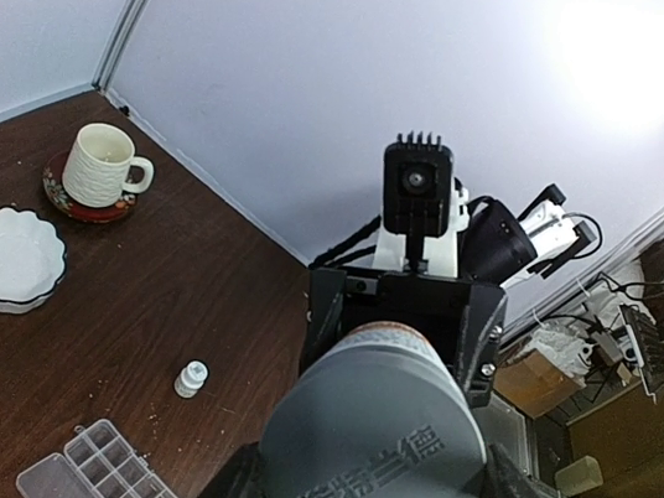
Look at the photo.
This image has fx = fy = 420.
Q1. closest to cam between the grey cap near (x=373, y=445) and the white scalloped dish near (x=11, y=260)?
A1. The grey cap

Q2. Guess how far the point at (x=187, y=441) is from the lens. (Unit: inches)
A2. Approx. 17.3 inches

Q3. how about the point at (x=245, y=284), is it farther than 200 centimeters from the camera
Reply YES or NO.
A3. NO

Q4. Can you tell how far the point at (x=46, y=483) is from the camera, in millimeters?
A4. Approx. 307 millimeters

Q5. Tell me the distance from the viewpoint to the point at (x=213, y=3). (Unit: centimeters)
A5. Approx. 65.7 centimeters

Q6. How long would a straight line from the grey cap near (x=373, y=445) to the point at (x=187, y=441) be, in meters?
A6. Approx. 0.442 meters

